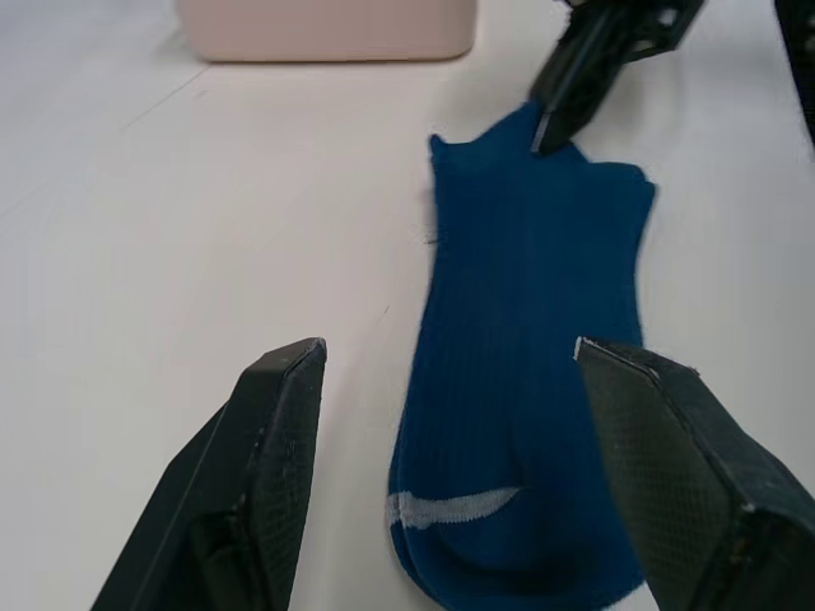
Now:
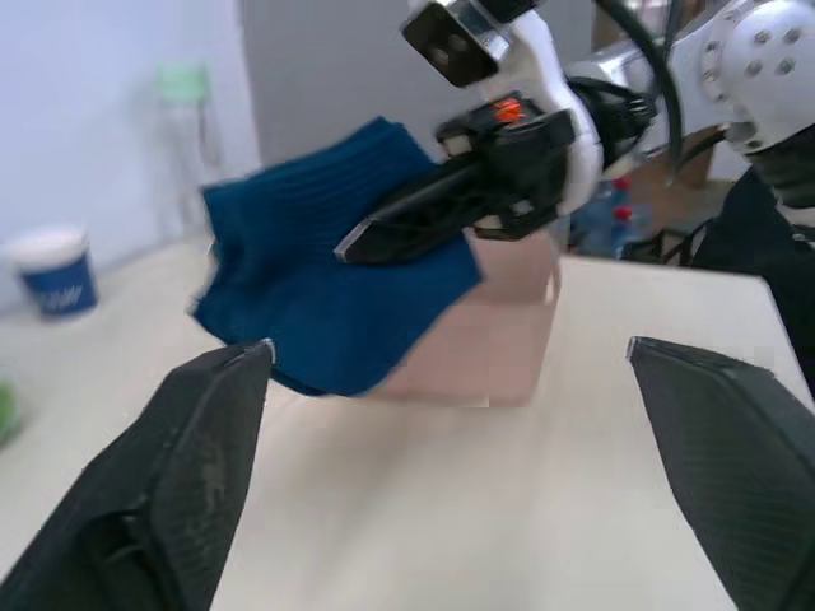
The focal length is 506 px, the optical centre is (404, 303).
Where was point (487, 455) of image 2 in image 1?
[403, 106]
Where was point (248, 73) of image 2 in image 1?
out of view
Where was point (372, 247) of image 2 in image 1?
moved
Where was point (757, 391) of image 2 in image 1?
on the gripper
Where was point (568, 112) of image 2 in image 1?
out of view
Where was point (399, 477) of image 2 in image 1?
[306, 130]
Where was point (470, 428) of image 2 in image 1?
[388, 88]
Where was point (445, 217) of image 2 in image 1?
moved
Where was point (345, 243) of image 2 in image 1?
moved
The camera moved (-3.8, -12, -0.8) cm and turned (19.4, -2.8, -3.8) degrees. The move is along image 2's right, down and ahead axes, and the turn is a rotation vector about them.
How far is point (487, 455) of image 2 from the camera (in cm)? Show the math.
In image 1: (403, 106)
Lens distortion: small
Corrected for the turn = (403, 106) rotated by (-19.4, 2.8, 3.8) degrees = (434, 287)
Shift in y = 287 - 455 = -168 px
Pixels from centre = 287 - 303 = -16 px
Depth = (focal length * move down - pixels from centre * move ahead) / shift = (506 * (-12) - (-16) * (-0.8)) / (-168) = (-6072 - 12.8) / (-168) = -6084.8 / (-168) = 36.2 cm
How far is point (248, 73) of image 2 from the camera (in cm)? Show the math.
In image 1: out of view, so can't triangulate
Estimated depth ~ 85.6 cm
